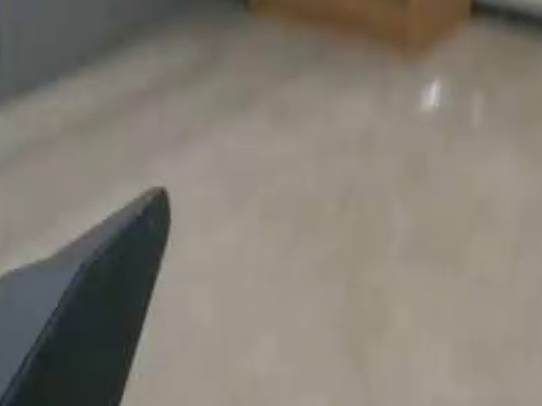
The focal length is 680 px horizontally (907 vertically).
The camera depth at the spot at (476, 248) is 80 cm.
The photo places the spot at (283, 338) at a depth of 69 cm.
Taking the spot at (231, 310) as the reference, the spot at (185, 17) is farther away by 75 cm.
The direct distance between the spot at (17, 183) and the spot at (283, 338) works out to 44 cm.
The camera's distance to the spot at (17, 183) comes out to 94 cm.
